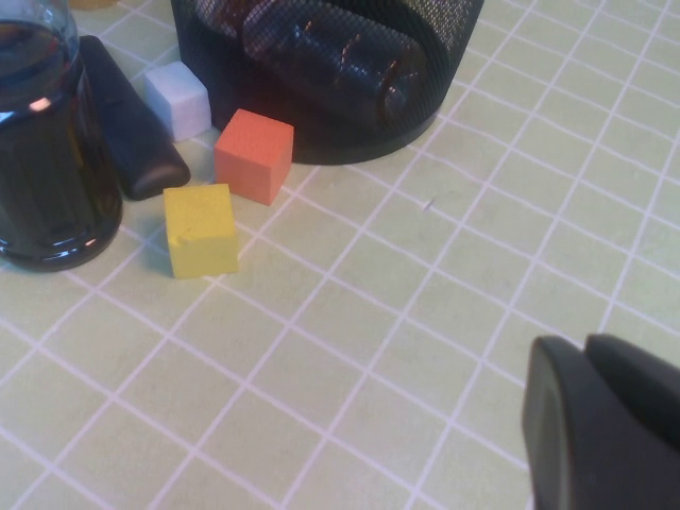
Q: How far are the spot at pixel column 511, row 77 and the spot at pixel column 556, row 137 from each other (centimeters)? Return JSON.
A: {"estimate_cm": 6.6}
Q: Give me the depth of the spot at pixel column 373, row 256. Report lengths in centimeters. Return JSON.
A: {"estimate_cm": 38.2}
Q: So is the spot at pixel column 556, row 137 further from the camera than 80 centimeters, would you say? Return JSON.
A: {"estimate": false}
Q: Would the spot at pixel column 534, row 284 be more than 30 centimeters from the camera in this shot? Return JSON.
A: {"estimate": true}
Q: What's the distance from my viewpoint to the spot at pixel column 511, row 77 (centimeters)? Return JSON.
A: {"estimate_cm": 48.8}
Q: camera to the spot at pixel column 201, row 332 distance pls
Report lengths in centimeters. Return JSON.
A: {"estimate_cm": 34.3}
